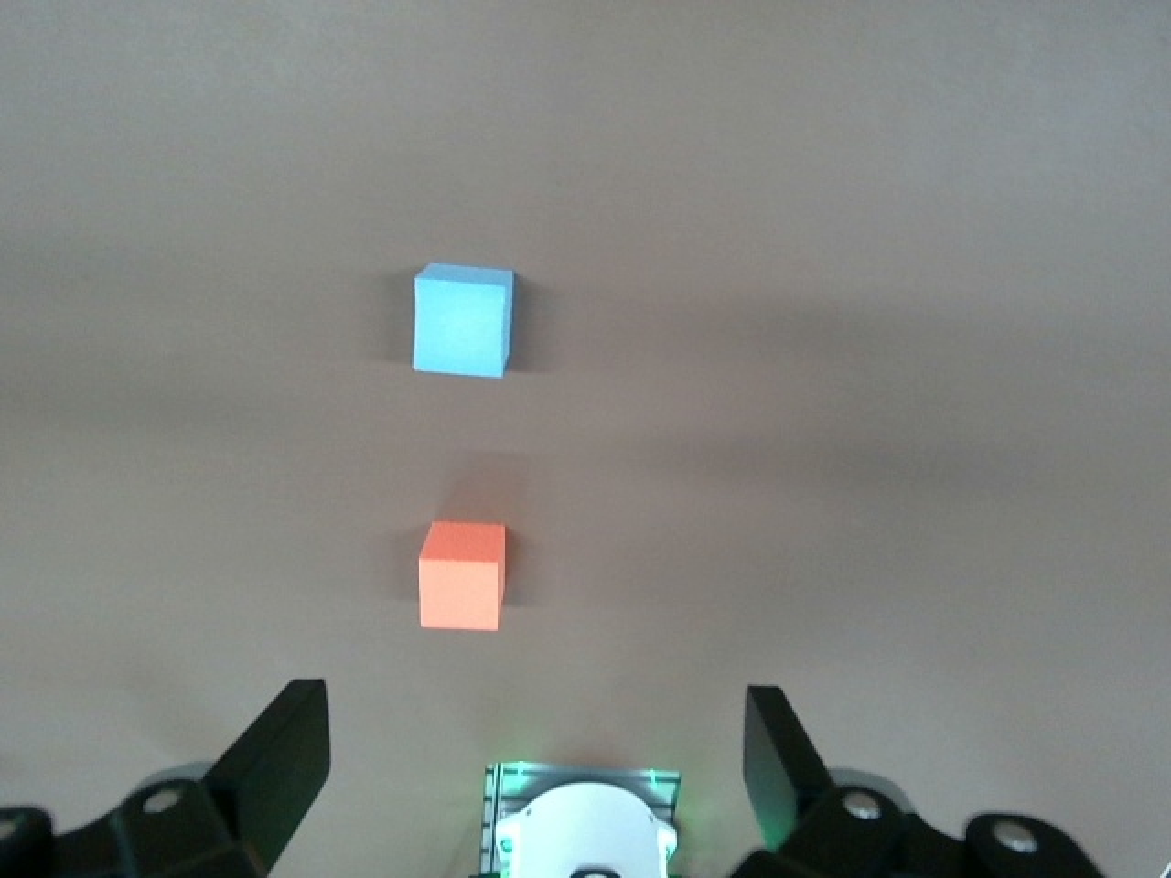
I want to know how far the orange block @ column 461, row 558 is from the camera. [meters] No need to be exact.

about 0.54 meters

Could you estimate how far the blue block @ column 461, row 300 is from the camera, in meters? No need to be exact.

about 0.46 meters

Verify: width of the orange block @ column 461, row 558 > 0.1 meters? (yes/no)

no

